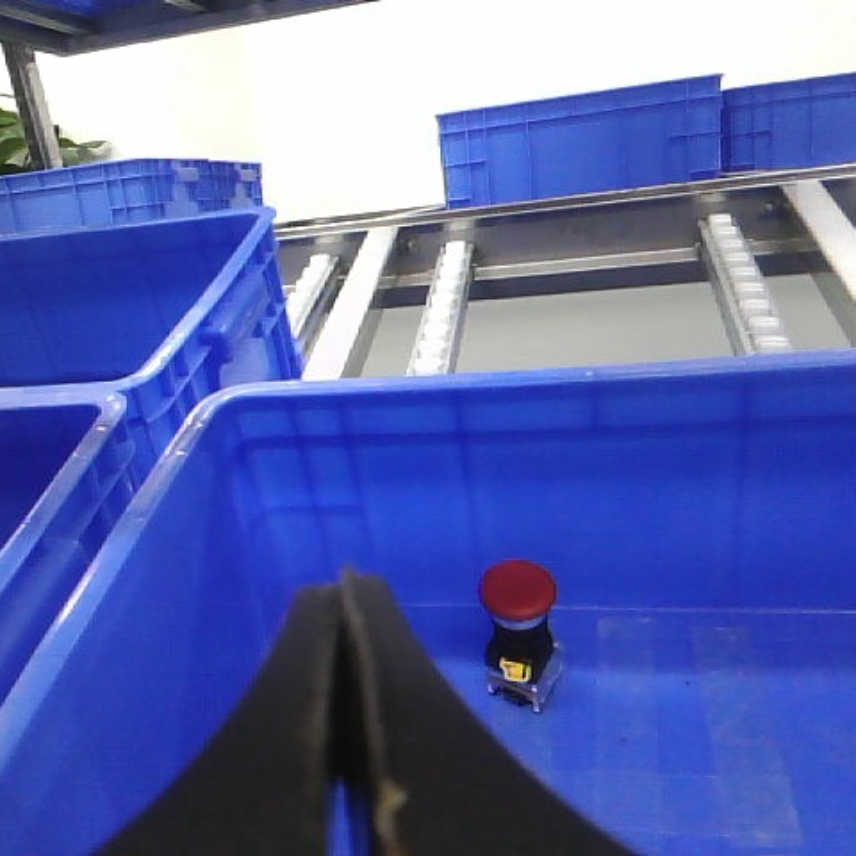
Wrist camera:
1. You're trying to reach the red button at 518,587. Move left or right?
right
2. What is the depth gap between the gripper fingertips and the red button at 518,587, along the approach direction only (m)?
0.279
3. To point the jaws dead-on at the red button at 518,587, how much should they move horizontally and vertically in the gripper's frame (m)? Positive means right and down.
(0.094, 0.167)
